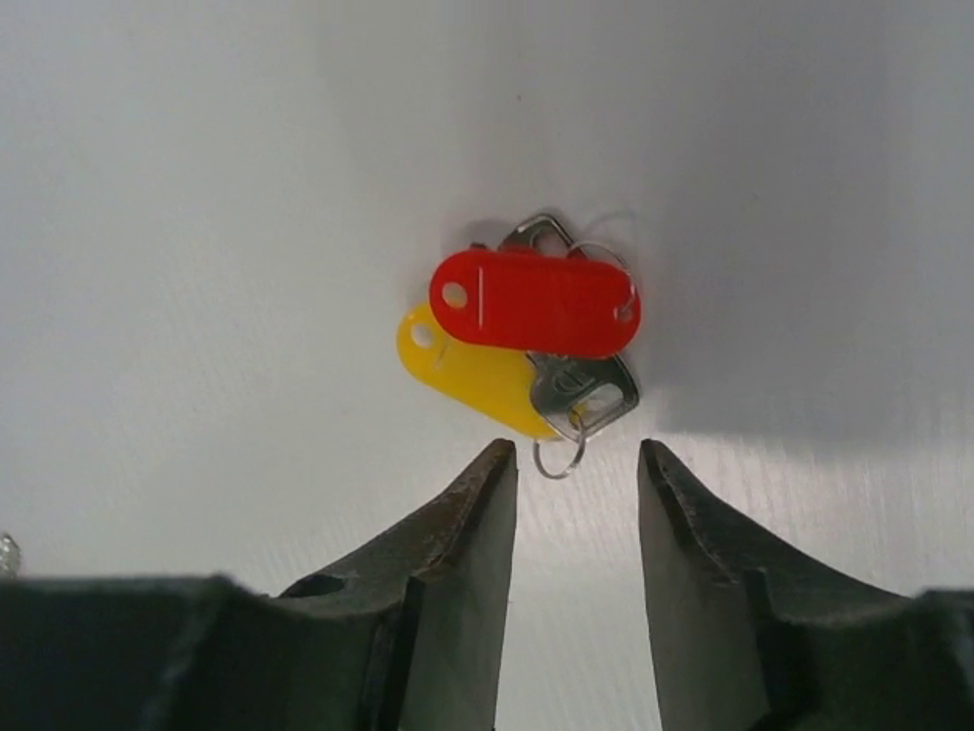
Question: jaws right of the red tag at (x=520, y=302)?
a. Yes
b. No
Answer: a

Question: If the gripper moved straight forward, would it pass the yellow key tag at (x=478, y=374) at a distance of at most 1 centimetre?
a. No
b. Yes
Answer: a

